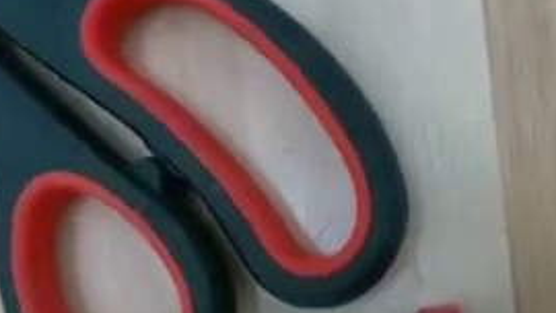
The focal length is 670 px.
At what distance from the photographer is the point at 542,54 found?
0.102 meters

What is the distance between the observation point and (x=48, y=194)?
0.391ft

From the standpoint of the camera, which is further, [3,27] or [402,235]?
[3,27]

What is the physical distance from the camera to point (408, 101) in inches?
4.26

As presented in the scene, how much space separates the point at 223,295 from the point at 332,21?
1.91 inches

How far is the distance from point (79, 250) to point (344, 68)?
0.184ft

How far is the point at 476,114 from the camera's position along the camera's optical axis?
0.343 ft

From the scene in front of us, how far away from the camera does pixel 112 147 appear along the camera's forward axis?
12.1 centimetres

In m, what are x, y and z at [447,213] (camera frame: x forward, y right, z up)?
(0.104, 0.027, -0.009)

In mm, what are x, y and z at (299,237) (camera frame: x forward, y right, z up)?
(111, 4, -13)

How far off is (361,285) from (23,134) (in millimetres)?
62

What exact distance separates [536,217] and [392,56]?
35 mm

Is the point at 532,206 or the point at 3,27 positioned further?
the point at 3,27

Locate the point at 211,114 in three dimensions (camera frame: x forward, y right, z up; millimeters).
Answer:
(119, -11, 7)

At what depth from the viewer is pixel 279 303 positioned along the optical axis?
0.111 m

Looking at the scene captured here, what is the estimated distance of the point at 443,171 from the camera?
105 mm

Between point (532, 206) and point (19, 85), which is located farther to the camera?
point (19, 85)

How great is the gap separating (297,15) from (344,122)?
0.074 feet

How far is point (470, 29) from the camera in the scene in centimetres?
10.7

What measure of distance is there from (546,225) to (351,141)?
0.109 feet

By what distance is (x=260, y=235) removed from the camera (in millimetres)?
108
